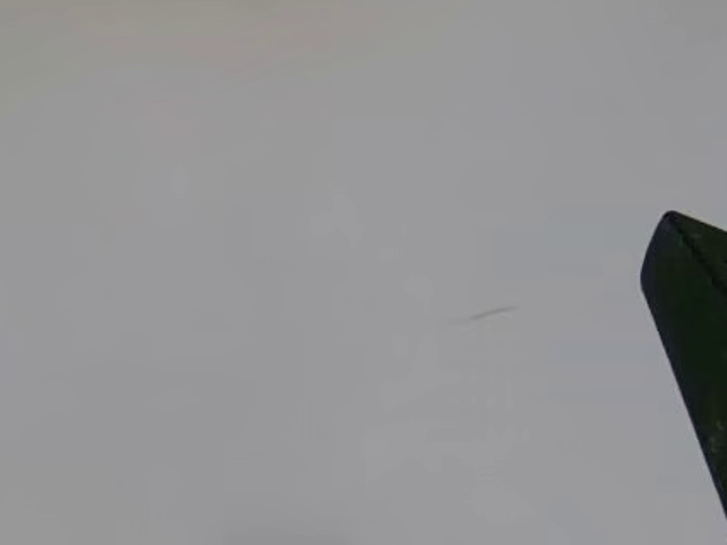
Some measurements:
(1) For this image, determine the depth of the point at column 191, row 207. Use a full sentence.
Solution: Along the camera's viewing axis, the point at column 191, row 207 is 29.3 centimeters out.
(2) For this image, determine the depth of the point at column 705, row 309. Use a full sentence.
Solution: Along the camera's viewing axis, the point at column 705, row 309 is 11.6 centimeters out.
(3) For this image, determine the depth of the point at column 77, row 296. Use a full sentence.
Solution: Along the camera's viewing axis, the point at column 77, row 296 is 25.9 centimeters out.
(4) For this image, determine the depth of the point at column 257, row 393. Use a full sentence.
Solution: Along the camera's viewing axis, the point at column 257, row 393 is 24.7 centimeters out.
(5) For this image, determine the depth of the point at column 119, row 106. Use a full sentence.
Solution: Along the camera's viewing axis, the point at column 119, row 106 is 32.4 centimeters out.
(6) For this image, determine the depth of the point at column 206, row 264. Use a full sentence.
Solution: Along the camera's viewing axis, the point at column 206, row 264 is 27.7 centimeters out.
